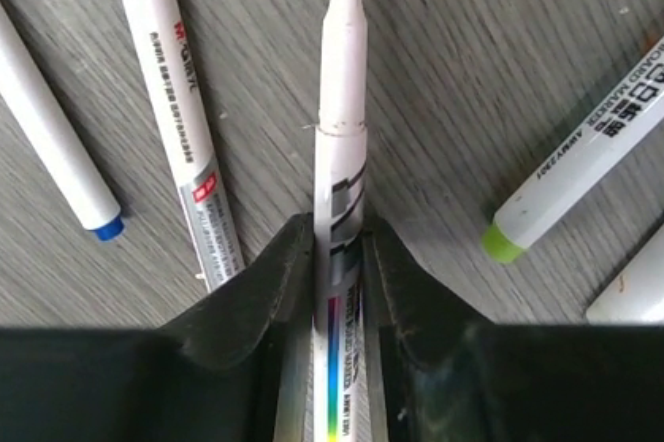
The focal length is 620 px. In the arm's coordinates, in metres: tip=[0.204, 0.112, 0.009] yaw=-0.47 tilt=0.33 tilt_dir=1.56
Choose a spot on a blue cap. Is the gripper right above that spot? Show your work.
Blue cap: at (106, 233)
Spot straight below the gripper: (337, 228)
Gap right in the image ≈ -0.059 m
Gap up in the image ≈ -0.006 m
Image right, in the arm's axes = (cos(yaw), sin(yaw)) = (cos(-0.47), sin(-0.47)) = (0.892, -0.453)
Image up, in the arm's axes = (-sin(yaw), cos(yaw)) = (0.453, 0.892)
Move = gap right × image right + gap up × image up = -0.059 × (0.892, -0.453) + (-0.006) × (0.453, 0.892) = (-0.055, 0.021) m
Goal = tip + move = (0.204, 0.112) + (-0.055, 0.021) = (0.149, 0.133) m
Length of the move = √((-0.055)² + 0.021²) = 0.059 m
Lined up (within 0.02 m)? 0.059 ≥ 0.02, so no
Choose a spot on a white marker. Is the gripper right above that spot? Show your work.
White marker: at (149, 0)
Spot straight below the gripper: (337, 228)
Gap right in the image ≈ -0.034 m
Gap up in the image ≈ 0.057 m
Image right, in the arm's axes = (cos(yaw), sin(yaw)) = (cos(-0.47), sin(-0.47)) = (0.892, -0.453)
Image up, in the arm's axes = (-sin(yaw), cos(yaw)) = (0.453, 0.892)
Move = gap right × image right + gap up × image up = -0.034 × (0.892, -0.453) + 0.057 × (0.453, 0.892) = (-0.005, 0.066) m
Goal = tip + move = (0.204, 0.112) + (-0.005, 0.066) = (0.199, 0.178) m
Length of the move = √((-0.005)² + 0.066²) = 0.066 m
Lined up (within 0.02 m)? 0.066 ≥ 0.02, so no
